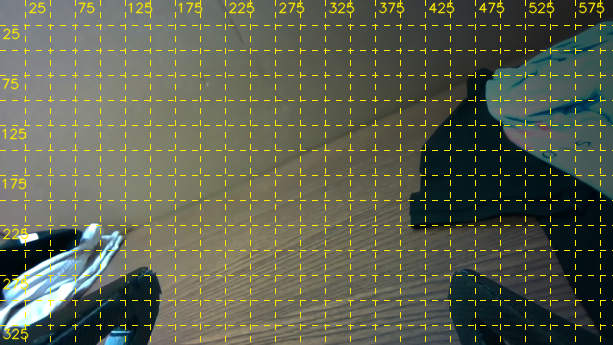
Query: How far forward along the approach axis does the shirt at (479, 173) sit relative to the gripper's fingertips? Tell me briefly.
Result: About 237 mm.
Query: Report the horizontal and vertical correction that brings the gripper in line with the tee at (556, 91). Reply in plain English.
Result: 287 mm to the right and 8 mm up, then it's aligned.
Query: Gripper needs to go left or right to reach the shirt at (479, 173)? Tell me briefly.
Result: right
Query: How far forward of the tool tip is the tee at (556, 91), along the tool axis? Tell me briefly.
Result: The tee at (556, 91): 289 mm.
